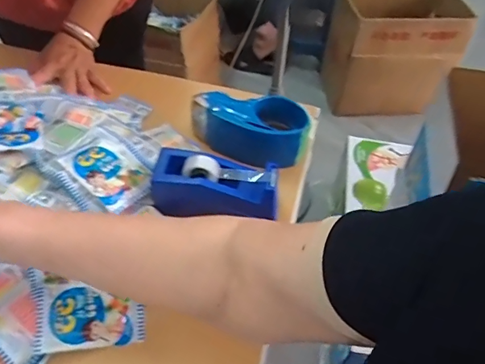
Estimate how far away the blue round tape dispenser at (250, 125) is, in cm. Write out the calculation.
Opposite edges: (192, 122), (310, 130)
Physical span: about 16.5 cm
Apparent span = sqrt((310 - 192)^2 + (130 - 122)^2) = 118 px
Focal length: about 430 px
Depth = focal length * physical span / apparent span = 430 * 16.5 / 118 = 60.1 cm
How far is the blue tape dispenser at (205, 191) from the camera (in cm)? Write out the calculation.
Opposite edges: (151, 179), (277, 195)
Physical span: about 15.4 cm
Apparent span = sqrt((277 - 151)^2 + (195 - 179)^2) = 127 px
Depth = focal length * physical span / apparent span = 430 * 15.4 / 127 = 52.1 cm
